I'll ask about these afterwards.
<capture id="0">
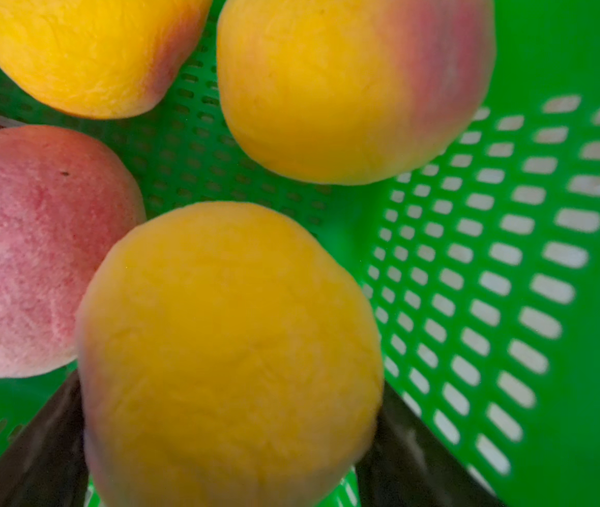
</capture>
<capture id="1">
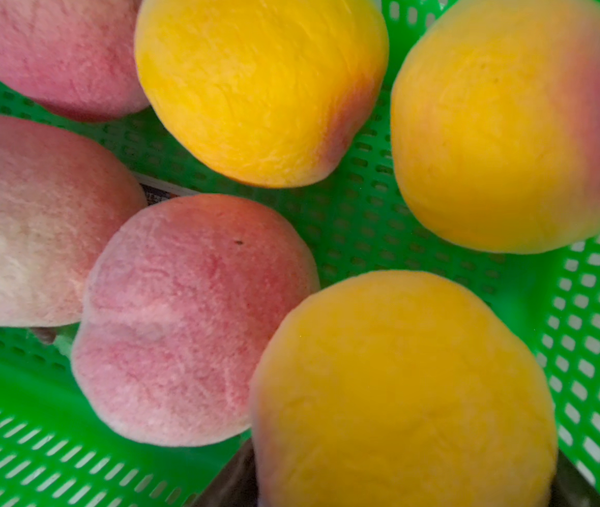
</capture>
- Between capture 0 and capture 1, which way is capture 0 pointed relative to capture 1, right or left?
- right
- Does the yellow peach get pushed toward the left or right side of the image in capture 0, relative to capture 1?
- left
